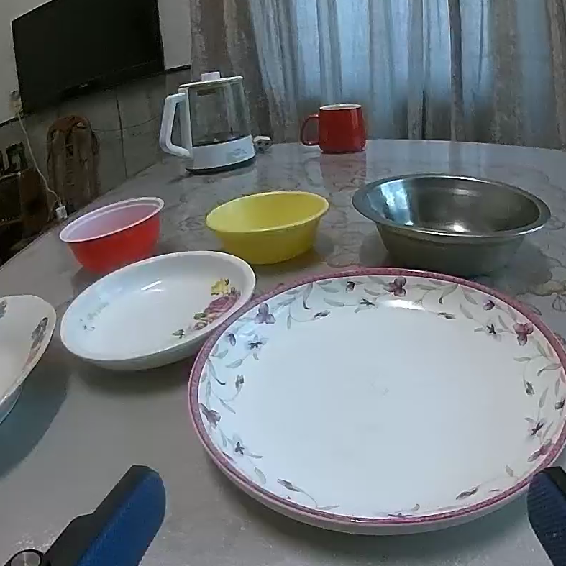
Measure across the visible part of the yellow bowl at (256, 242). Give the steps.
Physical size ≈ 9.0 cm
Opposite edges: (217, 235), (318, 221)
Apparent size = √((318 - 217)² + (235 - 221)²) = 102 px
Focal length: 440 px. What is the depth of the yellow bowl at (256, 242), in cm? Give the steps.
Distance from the camera = focal length × physical size / apparent size = 440 × 9.0 / 102 = 38.8 cm
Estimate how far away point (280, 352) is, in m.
0.274
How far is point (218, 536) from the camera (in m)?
0.177
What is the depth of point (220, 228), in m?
0.367
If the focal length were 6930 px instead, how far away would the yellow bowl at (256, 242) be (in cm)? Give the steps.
Distance from the camera = focal length × physical size / apparent size = 6930 × 9.0 / 102 = 611.5 cm
